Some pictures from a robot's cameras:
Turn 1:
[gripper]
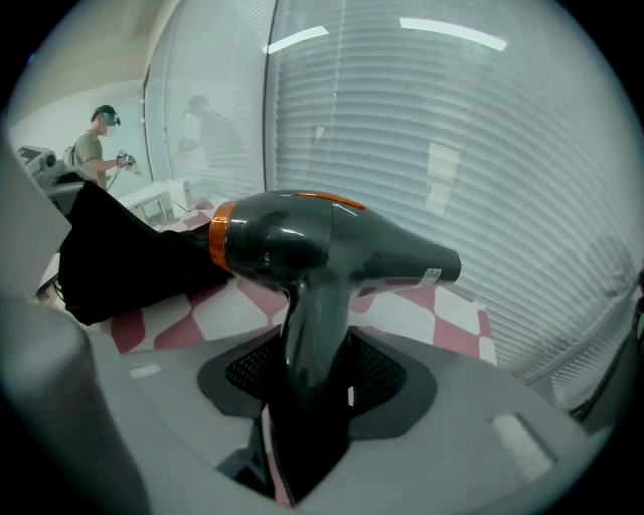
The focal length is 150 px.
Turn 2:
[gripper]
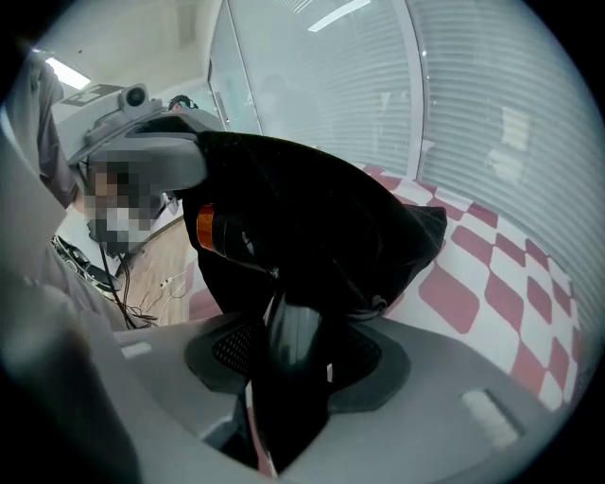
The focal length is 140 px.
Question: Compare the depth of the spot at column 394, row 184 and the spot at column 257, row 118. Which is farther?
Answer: the spot at column 257, row 118

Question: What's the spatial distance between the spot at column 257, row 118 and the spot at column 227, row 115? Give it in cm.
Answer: about 119.0 centimeters

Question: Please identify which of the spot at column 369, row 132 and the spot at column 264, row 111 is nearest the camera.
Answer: the spot at column 369, row 132

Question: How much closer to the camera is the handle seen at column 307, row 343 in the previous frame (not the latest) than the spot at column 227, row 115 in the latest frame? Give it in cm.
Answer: 142.8 centimeters

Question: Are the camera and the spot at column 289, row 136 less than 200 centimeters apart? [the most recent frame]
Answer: yep

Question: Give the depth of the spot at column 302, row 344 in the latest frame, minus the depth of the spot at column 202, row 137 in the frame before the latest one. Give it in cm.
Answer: -35.7 centimeters

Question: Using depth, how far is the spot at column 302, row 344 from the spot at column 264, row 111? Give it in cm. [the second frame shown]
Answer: about 122.5 centimeters

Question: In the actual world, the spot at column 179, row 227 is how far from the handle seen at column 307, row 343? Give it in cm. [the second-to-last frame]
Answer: about 46.3 centimeters

